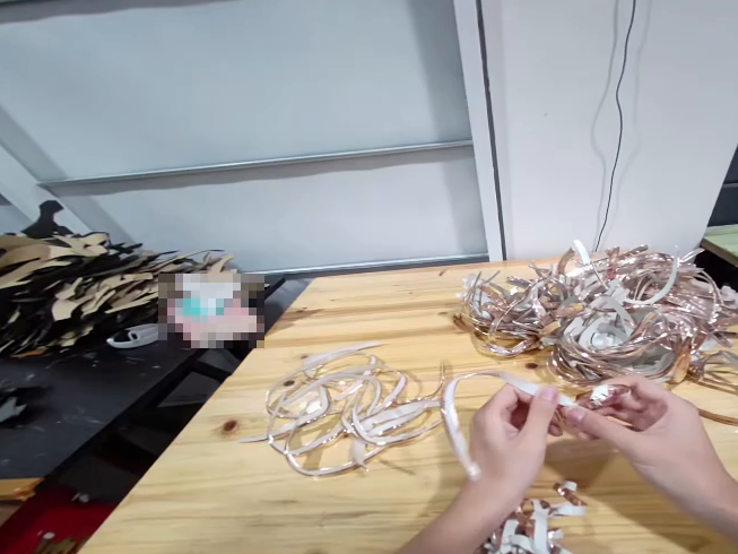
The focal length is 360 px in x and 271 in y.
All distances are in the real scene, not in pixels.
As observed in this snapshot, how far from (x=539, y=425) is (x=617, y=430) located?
5.8 cm

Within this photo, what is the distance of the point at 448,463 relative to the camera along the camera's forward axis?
0.318 meters

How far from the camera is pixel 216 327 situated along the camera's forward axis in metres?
0.633

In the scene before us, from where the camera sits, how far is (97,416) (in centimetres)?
52.9

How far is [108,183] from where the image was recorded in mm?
970

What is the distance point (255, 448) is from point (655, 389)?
0.418m

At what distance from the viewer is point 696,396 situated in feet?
0.953

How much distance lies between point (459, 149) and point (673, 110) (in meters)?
0.379

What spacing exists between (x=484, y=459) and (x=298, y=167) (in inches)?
32.56

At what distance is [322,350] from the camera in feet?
1.934

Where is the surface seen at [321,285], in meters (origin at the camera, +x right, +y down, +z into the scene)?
(-0.091, 0.033, 0.864)

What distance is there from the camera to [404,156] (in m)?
0.784

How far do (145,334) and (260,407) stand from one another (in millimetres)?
324

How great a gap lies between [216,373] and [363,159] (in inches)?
27.42

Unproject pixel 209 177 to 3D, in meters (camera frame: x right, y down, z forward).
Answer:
(-0.301, -0.261, 0.940)

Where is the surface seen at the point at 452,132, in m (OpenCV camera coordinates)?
(0.160, -0.346, 0.700)

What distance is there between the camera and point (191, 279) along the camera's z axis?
2.547 feet

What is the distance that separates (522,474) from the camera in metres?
0.214
